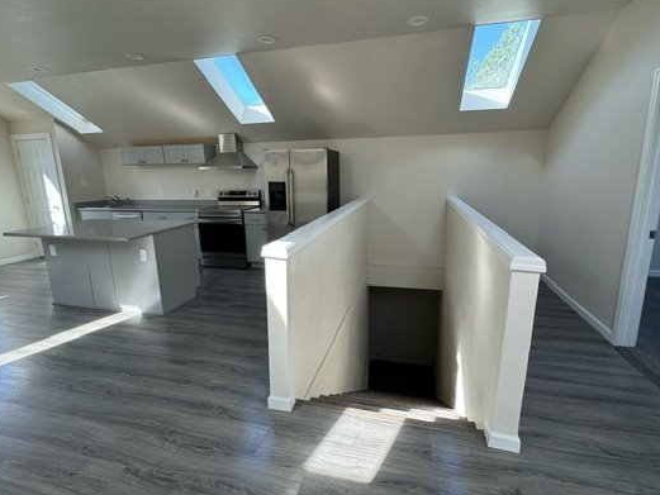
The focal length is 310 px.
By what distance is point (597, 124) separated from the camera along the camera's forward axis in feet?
9.30

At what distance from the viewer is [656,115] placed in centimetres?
210

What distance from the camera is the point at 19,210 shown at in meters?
5.61

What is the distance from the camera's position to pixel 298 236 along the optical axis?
79.6 inches

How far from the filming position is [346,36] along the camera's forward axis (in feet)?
9.14

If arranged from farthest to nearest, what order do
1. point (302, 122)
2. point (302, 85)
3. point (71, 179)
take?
1. point (71, 179)
2. point (302, 122)
3. point (302, 85)

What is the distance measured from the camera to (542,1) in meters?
2.26

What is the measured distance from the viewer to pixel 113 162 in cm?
603

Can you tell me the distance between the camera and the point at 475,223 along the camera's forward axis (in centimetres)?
234

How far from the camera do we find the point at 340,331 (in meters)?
3.28

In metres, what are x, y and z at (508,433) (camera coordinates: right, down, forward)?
(0.92, 0.95, 1.62)

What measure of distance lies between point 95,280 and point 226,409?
2514 millimetres

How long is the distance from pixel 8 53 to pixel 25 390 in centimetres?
335

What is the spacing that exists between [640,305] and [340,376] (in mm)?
2654

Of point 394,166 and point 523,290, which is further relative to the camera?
point 394,166

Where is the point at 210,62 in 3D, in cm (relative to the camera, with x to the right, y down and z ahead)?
(-147, -230, 380)

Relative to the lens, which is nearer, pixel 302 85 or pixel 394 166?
pixel 302 85

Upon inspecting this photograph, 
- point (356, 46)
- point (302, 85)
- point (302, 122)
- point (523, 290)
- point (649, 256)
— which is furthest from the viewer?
point (302, 122)

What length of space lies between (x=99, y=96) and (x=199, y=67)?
6.41ft

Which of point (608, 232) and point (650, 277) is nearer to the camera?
point (608, 232)

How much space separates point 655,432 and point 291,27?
373 cm

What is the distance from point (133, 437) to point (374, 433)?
1.31 m

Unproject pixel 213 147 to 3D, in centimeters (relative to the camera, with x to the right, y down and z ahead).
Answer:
(-197, -171, 526)
